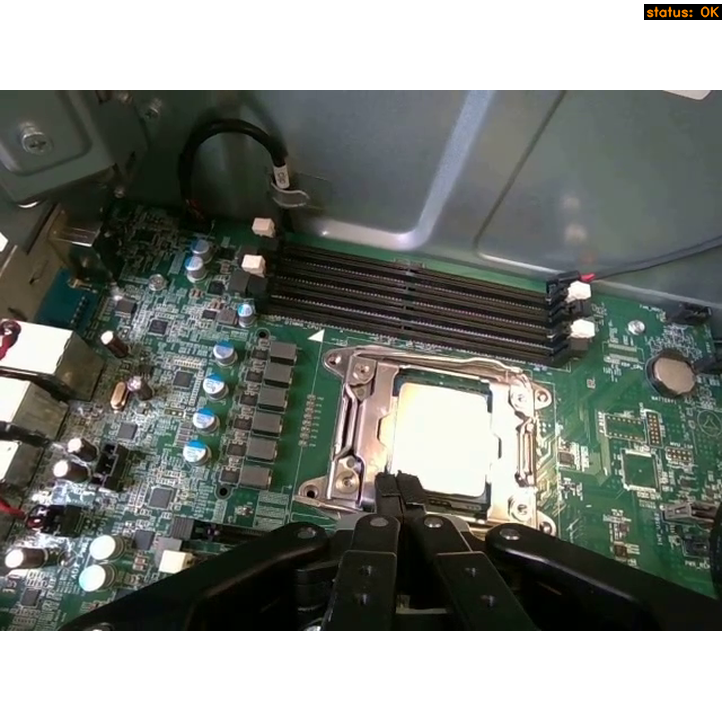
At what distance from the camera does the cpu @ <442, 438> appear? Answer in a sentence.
I'd estimate 176 mm.

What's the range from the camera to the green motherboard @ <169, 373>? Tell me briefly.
178 mm, roughly.

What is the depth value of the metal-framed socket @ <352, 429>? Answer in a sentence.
It's roughly 175 mm from the lens.

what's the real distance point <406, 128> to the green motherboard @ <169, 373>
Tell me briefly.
About 131 mm apart.

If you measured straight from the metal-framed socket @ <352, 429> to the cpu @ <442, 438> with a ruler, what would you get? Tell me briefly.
36 mm or so.

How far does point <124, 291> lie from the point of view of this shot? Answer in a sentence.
I'd estimate 190 mm.

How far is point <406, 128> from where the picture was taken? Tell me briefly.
Close to 162 mm.

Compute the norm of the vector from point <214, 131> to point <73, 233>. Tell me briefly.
~68 mm

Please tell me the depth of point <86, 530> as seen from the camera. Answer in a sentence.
The camera is 153 mm from point <86, 530>.

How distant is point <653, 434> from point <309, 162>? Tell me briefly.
Around 192 mm.

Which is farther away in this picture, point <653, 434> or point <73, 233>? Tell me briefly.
point <653, 434>

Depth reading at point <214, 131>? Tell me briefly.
162 mm.

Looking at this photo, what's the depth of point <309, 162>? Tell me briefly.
Roughly 182 mm.

